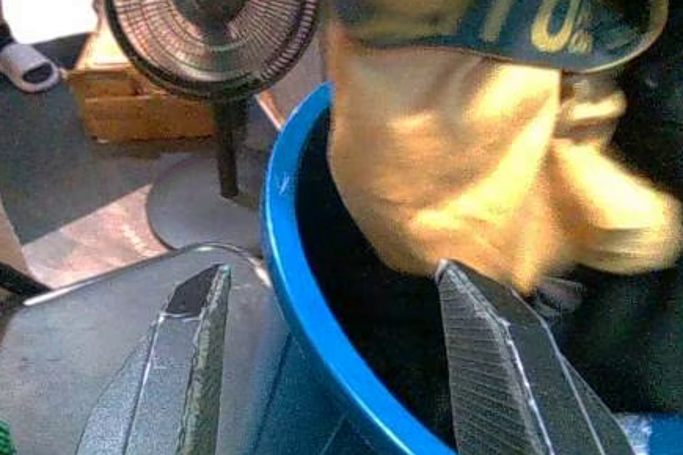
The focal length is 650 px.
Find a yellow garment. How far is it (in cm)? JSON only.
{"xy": [470, 159], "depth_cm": 22.9}
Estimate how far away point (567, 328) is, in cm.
29.2
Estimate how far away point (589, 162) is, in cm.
25.6
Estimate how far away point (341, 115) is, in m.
0.24
